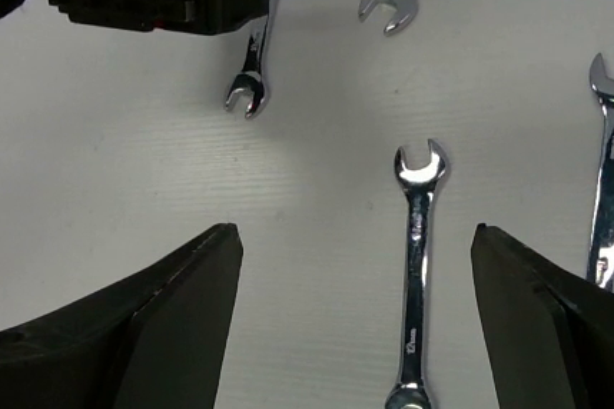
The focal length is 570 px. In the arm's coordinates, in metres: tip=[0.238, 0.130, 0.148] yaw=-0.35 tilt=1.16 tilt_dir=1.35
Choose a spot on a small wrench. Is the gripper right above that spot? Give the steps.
Small wrench: pixel (415, 276)
Spot straight below the gripper: (437, 279)
Error right in the image ~ -0.011 m
Error up in the image ~ 0.003 m
Image right, in the arm's axes = (cos(yaw), sin(yaw)) = (cos(-0.35), sin(-0.35)) = (0.939, -0.343)
Image up, in the arm's axes = (-sin(yaw), cos(yaw)) = (0.343, 0.939)
Move = error right * image right + error up * image up = -0.011 * (0.939, -0.343) + 0.003 * (0.343, 0.939) = (-0.009, 0.007) m
New position = tip + move = (0.238, 0.130) + (-0.009, 0.007) = (0.229, 0.137) m
Length of the move = sqrt((-0.009)**2 + 0.007**2) = 0.011 m
Lined up (within 0.02 m)? 0.011 < 0.02, so yes
